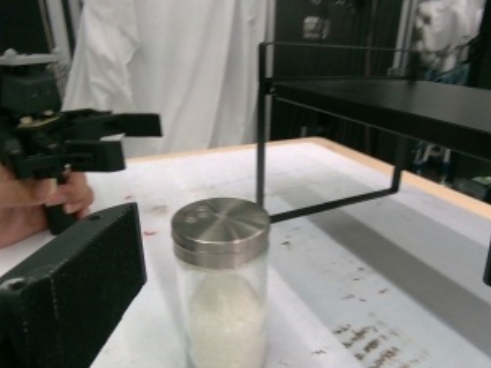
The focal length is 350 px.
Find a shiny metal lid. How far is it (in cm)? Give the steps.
Position in the image: (221, 226)
Edge pixels: (172, 233), (268, 233)
Apparent size = 268 - 172 = 96 px
Physical size ≈ 4.4 cm
Distance = focal length · physical size / apparent size = 350 · 4.4 / 96 = 16.0 cm
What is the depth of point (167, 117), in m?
1.771
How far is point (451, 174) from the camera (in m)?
2.407
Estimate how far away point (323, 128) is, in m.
2.197
